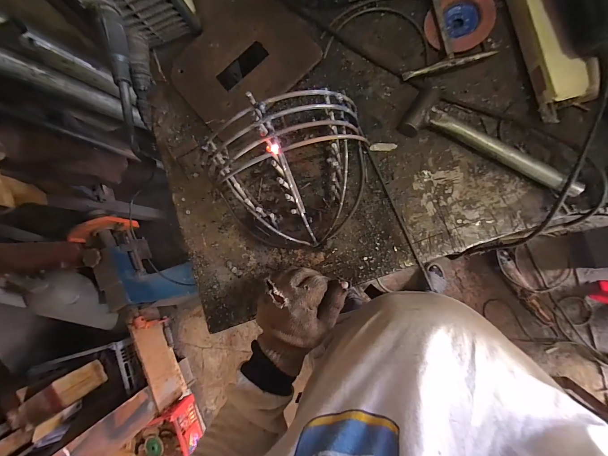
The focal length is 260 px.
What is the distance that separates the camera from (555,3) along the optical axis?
328 mm

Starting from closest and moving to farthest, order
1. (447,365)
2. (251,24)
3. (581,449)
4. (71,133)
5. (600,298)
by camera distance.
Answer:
(581,449), (447,365), (251,24), (71,133), (600,298)

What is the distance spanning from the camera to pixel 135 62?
1.344ft

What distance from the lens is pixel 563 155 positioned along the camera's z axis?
0.375 m

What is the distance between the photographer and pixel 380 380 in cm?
22.0

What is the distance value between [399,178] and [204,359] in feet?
4.441

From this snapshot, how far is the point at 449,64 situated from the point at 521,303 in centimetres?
120.1

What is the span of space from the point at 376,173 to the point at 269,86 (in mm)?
225

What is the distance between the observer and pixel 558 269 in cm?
113.8

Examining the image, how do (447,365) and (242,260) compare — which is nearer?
(447,365)

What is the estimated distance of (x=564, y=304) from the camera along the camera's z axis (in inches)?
43.45

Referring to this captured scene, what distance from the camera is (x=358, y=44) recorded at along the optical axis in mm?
428

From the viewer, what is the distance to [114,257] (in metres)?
0.972

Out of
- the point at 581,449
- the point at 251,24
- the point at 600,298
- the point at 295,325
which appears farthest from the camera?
the point at 600,298

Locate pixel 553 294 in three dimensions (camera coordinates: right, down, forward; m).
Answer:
(1.065, 0.285, 1.124)

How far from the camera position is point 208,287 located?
0.417 m

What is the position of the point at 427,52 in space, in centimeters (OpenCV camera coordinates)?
(19.3, -27.4, 41.1)

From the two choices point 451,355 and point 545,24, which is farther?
point 545,24

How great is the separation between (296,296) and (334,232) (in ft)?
0.440

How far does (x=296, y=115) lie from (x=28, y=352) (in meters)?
1.668

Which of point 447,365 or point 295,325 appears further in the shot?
point 295,325

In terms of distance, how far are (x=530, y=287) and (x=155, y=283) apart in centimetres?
157.1

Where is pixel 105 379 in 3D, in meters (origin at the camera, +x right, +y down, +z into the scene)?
(-0.892, 0.679, 1.182)
